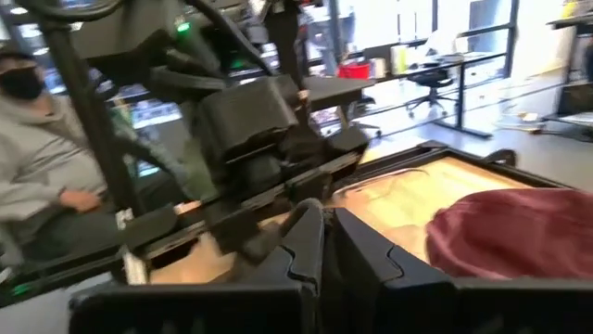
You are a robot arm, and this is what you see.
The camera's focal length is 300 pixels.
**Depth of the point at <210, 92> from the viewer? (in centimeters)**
21.5

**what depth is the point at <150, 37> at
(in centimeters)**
16.9

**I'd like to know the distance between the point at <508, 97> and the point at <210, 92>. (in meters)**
4.597

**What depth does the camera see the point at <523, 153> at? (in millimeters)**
2636

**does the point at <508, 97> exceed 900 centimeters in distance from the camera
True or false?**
False

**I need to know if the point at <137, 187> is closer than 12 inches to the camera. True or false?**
False

